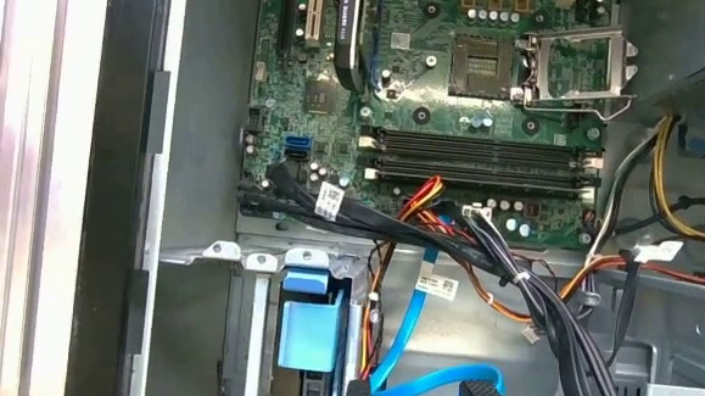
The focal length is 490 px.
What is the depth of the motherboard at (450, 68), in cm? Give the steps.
Actual size ~ 24.2 cm
Edges: (257, 46), (619, 88)
Apparent size = sqrt((619 - 257)**2 + (88 - 46)**2) = 364 px
Depth = focal length * actual size / apparent size = 490 * 24.2 / 364 = 32.6 cm
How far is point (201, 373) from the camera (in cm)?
29.8
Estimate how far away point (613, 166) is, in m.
0.335
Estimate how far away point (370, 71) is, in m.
0.319
